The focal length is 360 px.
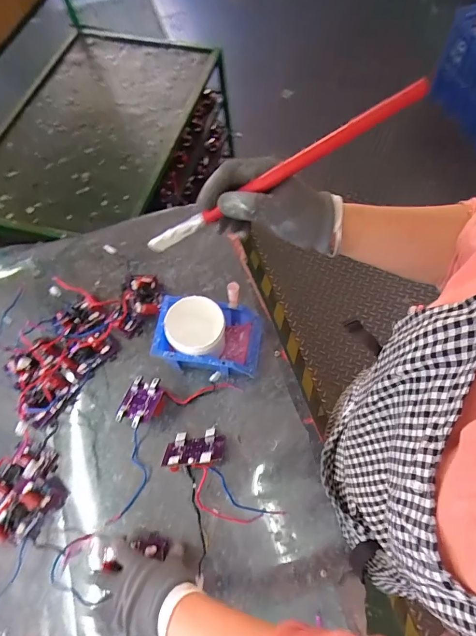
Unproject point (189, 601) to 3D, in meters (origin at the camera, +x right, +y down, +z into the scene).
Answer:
(-0.057, 0.331, 0.397)

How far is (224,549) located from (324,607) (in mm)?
171

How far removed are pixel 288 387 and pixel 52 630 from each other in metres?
0.52

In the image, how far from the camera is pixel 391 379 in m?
0.29

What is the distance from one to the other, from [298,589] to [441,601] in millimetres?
385

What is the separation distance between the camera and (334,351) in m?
1.48

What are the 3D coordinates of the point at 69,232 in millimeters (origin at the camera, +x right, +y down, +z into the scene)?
(-433, -217, 979)

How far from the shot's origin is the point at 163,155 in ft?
3.65

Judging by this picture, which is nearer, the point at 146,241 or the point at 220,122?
the point at 146,241

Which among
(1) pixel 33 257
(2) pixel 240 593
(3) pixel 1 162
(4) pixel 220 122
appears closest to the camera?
(2) pixel 240 593

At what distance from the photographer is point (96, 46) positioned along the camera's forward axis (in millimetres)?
1329

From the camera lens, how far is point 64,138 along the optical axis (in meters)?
1.17

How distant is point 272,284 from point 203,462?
1198 millimetres

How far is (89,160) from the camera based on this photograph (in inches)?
42.20

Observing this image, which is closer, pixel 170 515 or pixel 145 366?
pixel 170 515

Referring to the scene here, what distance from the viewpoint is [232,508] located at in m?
0.56

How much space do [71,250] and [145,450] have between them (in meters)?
0.47

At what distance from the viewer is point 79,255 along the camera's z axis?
2.684ft

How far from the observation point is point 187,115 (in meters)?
1.19

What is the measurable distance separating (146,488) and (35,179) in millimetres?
950

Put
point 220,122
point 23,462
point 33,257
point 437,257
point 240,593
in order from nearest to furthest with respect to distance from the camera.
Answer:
point 437,257 → point 240,593 → point 23,462 → point 33,257 → point 220,122

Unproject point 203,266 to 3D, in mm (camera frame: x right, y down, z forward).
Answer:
(-73, -108, 787)

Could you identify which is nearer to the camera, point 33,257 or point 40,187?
point 33,257
